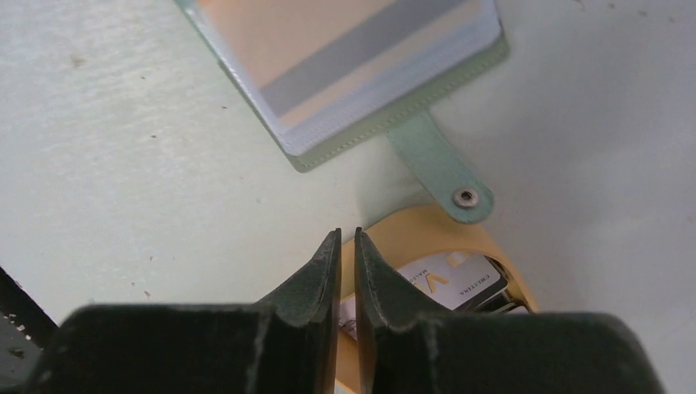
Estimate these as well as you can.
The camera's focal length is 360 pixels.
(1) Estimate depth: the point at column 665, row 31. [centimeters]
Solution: Its depth is about 15.1 centimeters.
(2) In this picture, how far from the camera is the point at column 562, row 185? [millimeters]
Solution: 185 millimeters, roughly.
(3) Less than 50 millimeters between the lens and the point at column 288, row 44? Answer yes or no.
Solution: No
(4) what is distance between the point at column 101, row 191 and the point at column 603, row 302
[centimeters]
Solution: I'd say 30.2 centimeters.
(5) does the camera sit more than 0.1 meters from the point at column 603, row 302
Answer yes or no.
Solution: Yes
